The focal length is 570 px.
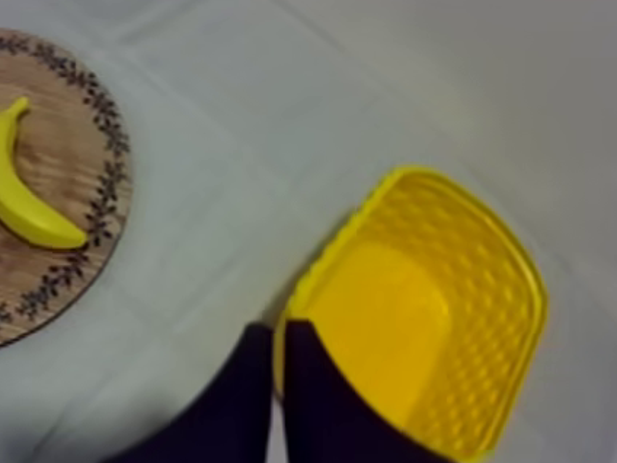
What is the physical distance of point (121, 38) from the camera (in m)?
0.507

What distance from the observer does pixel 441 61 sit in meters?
0.567

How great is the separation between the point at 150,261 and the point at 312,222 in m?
0.149

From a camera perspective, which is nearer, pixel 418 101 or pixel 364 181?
pixel 364 181

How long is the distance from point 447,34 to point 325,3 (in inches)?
5.72

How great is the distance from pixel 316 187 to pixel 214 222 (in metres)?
0.107

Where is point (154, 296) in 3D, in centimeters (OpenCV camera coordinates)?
(-11.6, 4.9, 41.7)

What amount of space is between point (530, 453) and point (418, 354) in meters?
0.163

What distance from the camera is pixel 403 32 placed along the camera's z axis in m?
0.570

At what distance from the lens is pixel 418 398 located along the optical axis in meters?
0.463

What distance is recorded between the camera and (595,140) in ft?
1.687

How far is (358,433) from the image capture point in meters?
0.083

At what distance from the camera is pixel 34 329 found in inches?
14.18

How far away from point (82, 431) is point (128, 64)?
329 mm

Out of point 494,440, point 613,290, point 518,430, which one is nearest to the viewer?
point 494,440

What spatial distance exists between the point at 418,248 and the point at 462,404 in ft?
0.492

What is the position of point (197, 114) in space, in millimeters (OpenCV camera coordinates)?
(-101, -107, 503)

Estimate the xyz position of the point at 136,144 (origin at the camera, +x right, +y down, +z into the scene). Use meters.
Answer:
(-0.147, -0.074, 0.466)

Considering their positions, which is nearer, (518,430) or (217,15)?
(518,430)

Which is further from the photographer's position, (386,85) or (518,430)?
(386,85)

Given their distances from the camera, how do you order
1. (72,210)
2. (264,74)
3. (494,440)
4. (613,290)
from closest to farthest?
(494,440) < (72,210) < (264,74) < (613,290)

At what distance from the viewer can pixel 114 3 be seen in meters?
0.523

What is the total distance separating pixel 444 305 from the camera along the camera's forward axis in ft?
1.687
